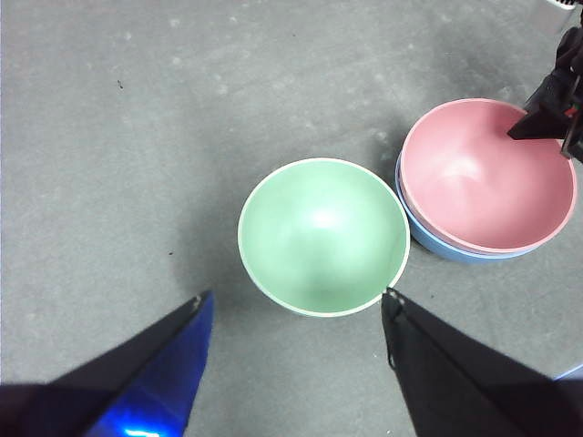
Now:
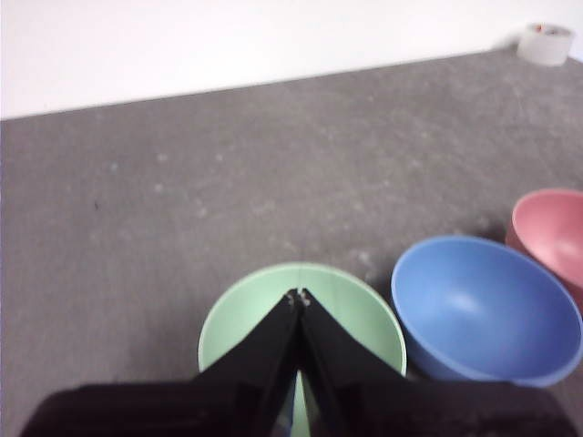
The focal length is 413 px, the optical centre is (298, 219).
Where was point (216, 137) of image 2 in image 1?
out of view
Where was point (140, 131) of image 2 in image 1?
out of view
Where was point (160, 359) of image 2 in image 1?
[205, 234]
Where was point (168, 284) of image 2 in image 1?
[201, 167]
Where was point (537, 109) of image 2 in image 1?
out of view
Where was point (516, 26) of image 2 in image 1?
out of view
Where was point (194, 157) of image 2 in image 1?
[207, 20]
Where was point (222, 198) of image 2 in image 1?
[241, 71]
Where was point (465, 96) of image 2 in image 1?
out of view
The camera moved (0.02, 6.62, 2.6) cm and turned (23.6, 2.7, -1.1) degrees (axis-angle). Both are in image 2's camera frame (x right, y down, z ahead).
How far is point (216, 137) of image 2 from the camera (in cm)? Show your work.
Same point in image 1: out of view, so can't triangulate
Estimated depth ≈ 67.0 cm
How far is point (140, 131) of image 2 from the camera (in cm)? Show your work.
Same point in image 1: out of view, so can't triangulate
Estimated depth ≈ 67.4 cm
